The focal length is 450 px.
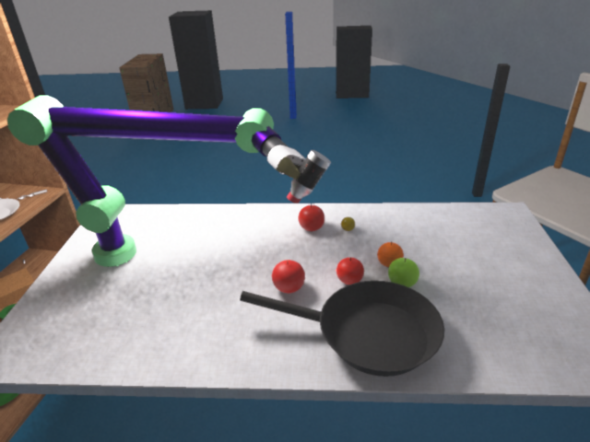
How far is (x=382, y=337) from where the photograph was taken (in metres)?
0.893

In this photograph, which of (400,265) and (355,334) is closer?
(355,334)

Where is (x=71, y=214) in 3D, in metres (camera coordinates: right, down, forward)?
(-0.824, -0.025, 1.647)

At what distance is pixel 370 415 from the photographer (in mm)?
1469

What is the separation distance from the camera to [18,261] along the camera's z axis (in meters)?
1.736

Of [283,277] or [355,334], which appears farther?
[283,277]

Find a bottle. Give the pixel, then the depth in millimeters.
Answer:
[308,176], 960 millimeters

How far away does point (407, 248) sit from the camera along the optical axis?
114.2 centimetres

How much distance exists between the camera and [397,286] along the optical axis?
0.961 m

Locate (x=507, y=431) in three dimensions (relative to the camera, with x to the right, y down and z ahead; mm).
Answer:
(668, 662, 1405)

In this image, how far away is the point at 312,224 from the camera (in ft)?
3.881

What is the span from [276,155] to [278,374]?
1.505 ft

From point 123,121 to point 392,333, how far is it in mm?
738

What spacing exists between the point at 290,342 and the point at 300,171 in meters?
0.358

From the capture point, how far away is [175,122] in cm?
102.1

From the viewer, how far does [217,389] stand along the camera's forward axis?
0.814 metres

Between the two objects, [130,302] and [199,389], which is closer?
[199,389]

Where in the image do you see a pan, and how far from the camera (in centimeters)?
[372, 325], 92.1 centimeters

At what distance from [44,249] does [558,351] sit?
177.6cm
